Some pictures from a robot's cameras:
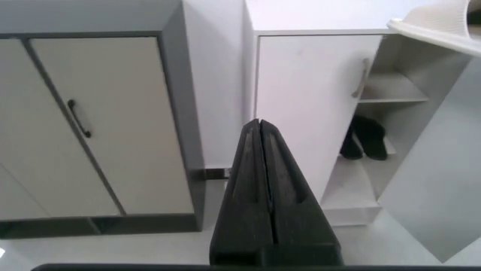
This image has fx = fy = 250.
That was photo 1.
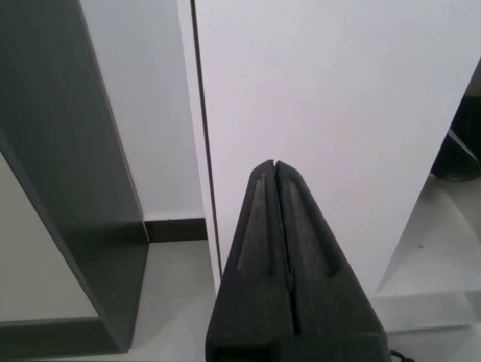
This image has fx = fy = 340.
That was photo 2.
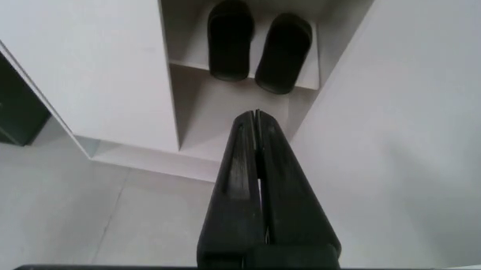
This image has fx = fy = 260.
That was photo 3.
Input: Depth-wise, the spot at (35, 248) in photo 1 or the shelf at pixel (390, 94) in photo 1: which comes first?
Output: The shelf at pixel (390, 94) in photo 1.
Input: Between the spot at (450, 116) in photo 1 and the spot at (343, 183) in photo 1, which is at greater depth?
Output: The spot at (343, 183) in photo 1.
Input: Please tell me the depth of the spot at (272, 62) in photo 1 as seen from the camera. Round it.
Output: Approx. 54 centimeters.
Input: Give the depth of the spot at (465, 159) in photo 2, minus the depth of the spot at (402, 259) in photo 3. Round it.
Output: -21 centimeters.
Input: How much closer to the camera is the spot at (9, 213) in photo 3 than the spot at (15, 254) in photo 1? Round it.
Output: 25 centimeters.
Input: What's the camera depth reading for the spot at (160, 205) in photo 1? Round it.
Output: Approx. 91 centimeters.
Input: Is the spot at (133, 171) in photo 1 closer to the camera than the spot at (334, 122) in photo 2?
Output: Nope.
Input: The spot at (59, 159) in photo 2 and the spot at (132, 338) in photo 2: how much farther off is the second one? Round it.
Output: Approx. 26 centimeters.
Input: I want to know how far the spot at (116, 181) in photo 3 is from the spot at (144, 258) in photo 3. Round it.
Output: Approx. 25 centimeters.
